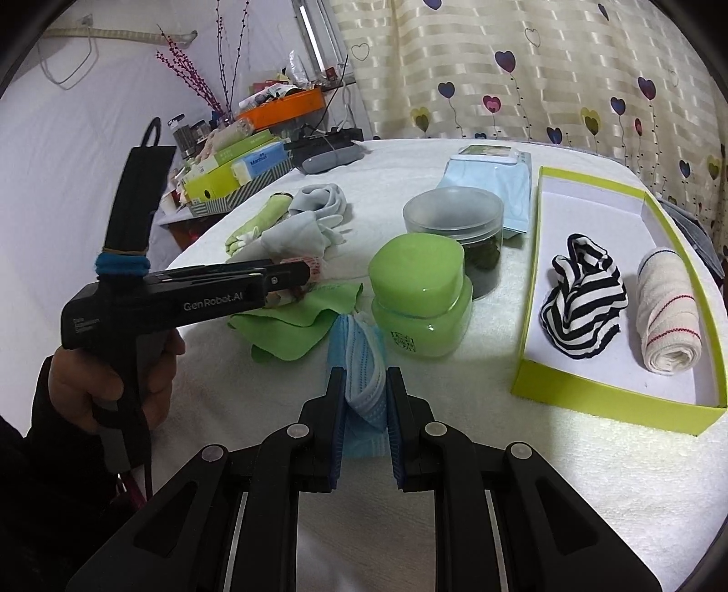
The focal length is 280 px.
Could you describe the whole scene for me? A white-covered table holds folded and crumpled cloths, a green jar, a clear tub with a grey lid, a light blue packet and a yellow-green edged box with two striped fabric items inside. Black gripper jaws in the foreground pinch a blue face mask, and a hand on the left holds another black gripper. Behind the table are a heart-patterned curtain and a cluttered side area with boxes, an orange tray and some reddish branches.
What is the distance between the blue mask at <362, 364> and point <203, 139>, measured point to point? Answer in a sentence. It's about 1263 mm.
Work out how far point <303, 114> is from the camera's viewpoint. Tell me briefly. Estimated at 723 mm.
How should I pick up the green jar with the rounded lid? Grip it gently around its body rather than by the lid, in case the lid is loose.
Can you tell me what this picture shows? A hand-held gripper holds a blue face mask over a white-covered table scattered with cloths, containers and a shallow box, while another gripper is held at the left.
